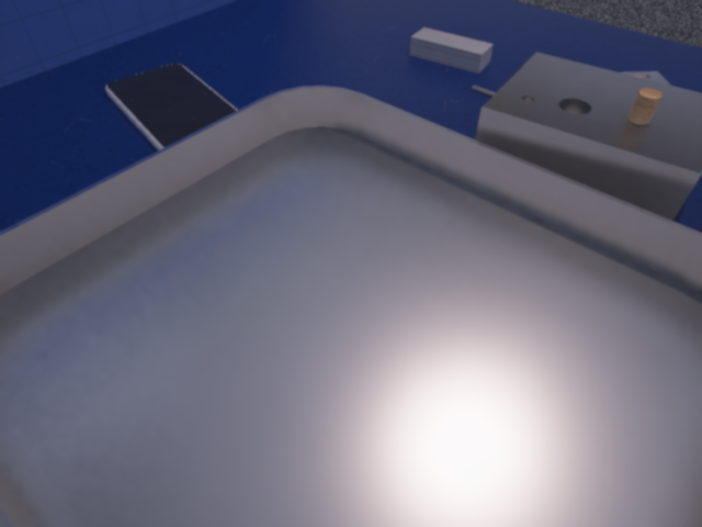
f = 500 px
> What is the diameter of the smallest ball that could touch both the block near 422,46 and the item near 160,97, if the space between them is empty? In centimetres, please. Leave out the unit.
19.5
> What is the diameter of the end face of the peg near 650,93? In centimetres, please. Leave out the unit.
1.3
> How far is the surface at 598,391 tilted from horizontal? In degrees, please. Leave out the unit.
0
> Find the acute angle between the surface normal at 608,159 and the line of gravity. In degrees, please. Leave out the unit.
90
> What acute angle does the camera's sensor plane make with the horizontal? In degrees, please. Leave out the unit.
44
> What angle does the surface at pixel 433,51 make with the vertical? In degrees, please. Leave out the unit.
0
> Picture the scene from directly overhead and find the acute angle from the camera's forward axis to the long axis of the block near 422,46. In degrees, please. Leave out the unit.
56
